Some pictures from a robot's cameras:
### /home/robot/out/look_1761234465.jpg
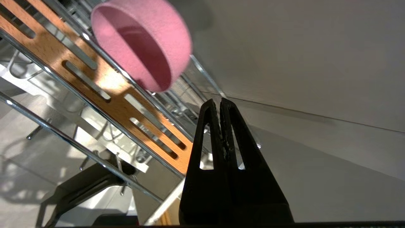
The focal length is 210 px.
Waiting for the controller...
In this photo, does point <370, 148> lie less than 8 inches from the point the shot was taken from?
no
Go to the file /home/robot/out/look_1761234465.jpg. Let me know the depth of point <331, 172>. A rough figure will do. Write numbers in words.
ten inches
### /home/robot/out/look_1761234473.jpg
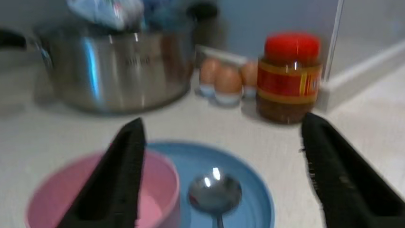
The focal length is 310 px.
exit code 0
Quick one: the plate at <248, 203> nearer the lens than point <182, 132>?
yes
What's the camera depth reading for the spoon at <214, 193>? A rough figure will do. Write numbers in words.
twelve inches
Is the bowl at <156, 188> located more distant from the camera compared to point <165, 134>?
no
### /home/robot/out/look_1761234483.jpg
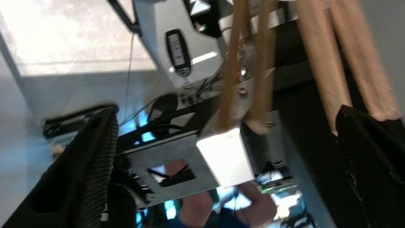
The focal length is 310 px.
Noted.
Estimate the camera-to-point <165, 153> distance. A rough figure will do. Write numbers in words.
fifteen inches
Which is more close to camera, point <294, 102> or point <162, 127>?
point <294, 102>
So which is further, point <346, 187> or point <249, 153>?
point <249, 153>
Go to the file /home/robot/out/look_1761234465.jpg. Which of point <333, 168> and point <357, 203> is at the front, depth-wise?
point <357, 203>
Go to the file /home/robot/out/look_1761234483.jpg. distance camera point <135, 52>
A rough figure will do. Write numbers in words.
forty-four inches
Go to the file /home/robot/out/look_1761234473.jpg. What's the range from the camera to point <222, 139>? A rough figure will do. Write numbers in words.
sixteen inches
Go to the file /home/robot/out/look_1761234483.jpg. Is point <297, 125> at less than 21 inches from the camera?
yes
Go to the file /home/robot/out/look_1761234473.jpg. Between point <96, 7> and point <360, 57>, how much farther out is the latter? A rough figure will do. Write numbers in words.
five inches
